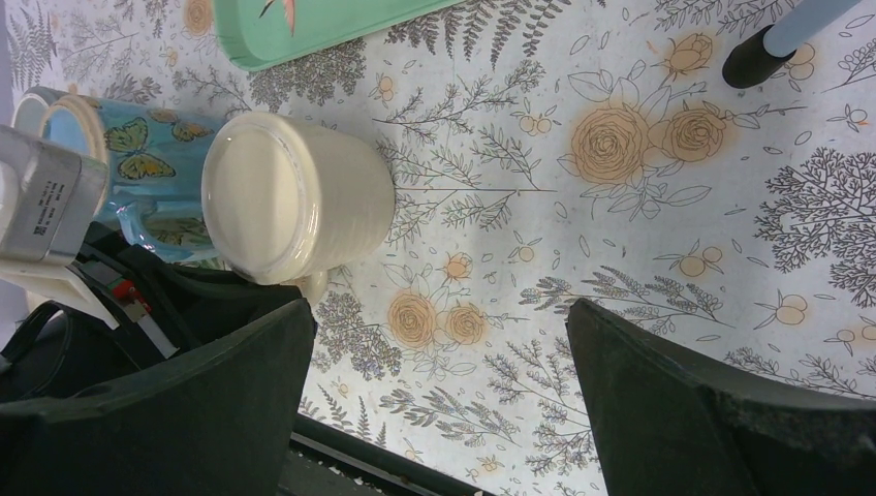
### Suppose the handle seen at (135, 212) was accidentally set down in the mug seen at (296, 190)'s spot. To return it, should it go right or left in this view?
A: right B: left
B

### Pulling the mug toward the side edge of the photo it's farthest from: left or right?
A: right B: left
A

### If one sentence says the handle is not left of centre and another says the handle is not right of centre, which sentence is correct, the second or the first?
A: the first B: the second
B

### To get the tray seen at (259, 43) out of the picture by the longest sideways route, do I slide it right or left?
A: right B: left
A

